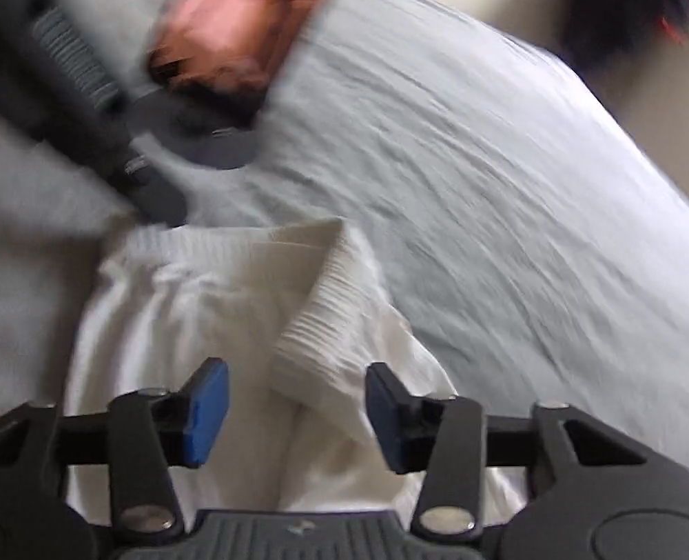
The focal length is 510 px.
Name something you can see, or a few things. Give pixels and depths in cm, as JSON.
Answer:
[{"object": "garment", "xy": [225, 301], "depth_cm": 20.0}]

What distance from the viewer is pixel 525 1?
2.022 metres

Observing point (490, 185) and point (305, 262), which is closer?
point (305, 262)

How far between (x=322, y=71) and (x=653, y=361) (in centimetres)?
41.5

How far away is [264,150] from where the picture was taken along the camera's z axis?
0.324 meters

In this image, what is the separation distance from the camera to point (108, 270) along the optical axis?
196 millimetres

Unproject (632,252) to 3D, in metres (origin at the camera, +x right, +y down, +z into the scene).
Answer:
(0.359, -0.029, 0.565)

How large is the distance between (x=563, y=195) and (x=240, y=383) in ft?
1.654

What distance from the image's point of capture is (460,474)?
6.9cm

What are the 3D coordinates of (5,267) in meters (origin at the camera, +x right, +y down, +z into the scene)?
(-0.137, -0.003, 0.175)

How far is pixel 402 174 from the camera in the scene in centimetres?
39.2

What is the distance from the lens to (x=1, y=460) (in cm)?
6.6

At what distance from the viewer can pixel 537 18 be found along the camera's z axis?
212.2 centimetres

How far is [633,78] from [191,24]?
8.586 feet

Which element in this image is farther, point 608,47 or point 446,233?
point 608,47

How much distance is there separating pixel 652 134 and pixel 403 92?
222.6 cm

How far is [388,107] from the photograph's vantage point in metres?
0.478
